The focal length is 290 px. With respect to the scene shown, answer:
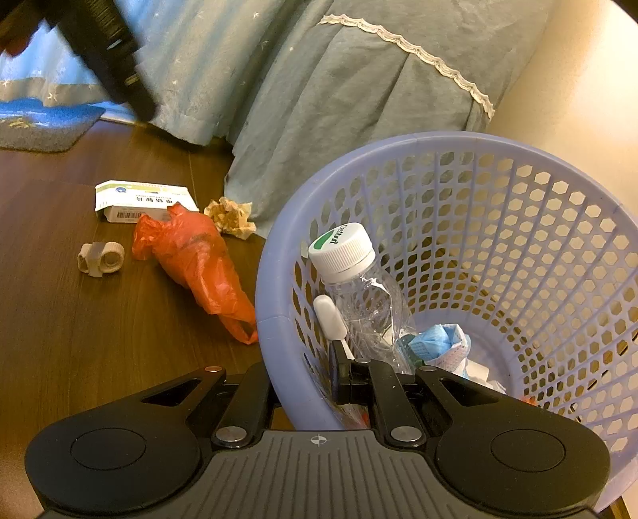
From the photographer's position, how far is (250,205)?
425mm

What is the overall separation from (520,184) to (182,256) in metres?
0.281

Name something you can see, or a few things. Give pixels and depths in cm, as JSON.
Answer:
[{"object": "basket", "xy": [280, 320], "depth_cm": 10.7}]

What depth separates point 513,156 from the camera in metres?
0.159

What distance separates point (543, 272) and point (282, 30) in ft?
2.331

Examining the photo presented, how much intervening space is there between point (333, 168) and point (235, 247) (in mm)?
257

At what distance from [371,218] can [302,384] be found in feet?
0.432

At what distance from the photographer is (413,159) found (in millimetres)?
183

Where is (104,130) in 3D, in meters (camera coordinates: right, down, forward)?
(-0.481, -0.324, 0.484)

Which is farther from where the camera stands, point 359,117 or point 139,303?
point 359,117

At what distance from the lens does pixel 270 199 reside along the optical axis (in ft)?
1.421

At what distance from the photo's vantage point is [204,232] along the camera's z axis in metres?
0.258

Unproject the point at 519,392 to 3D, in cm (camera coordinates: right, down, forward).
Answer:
(17.7, 10.3, 20.6)

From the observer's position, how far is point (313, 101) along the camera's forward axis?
14.74 inches

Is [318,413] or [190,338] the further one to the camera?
[190,338]

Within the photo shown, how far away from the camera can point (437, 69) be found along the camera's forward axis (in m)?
0.333

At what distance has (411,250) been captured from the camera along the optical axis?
8.96 inches

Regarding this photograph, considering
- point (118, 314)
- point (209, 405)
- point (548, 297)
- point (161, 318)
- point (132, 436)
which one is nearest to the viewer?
point (132, 436)
